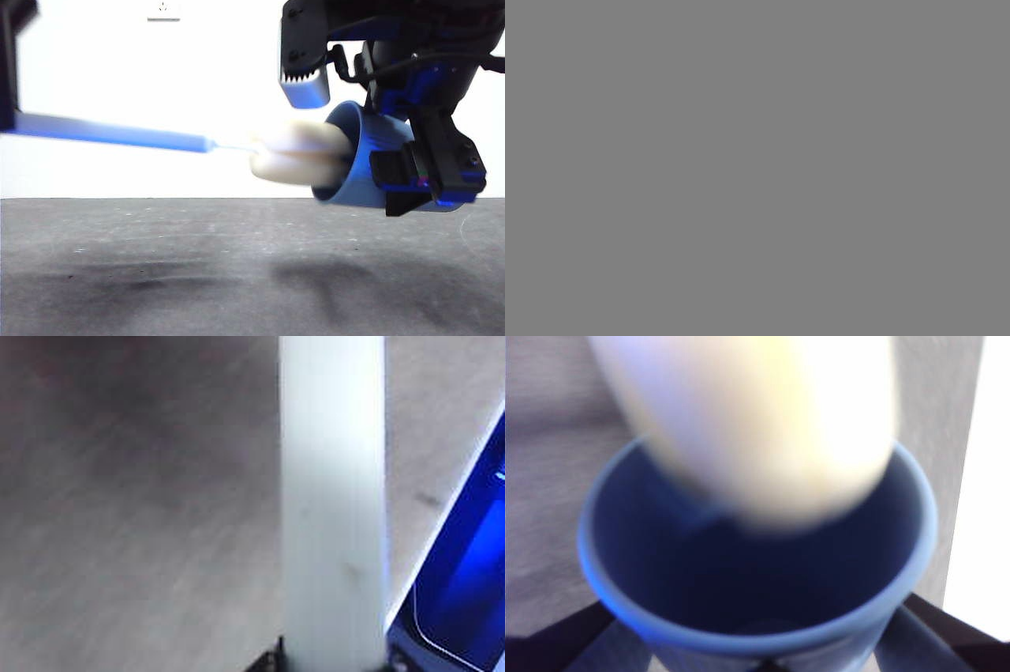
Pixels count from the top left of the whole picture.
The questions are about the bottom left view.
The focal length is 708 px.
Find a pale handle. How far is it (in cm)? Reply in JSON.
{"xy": [330, 461], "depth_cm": 11.3}
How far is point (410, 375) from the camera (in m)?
0.248
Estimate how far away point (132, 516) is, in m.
0.256
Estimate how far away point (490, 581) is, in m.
0.921
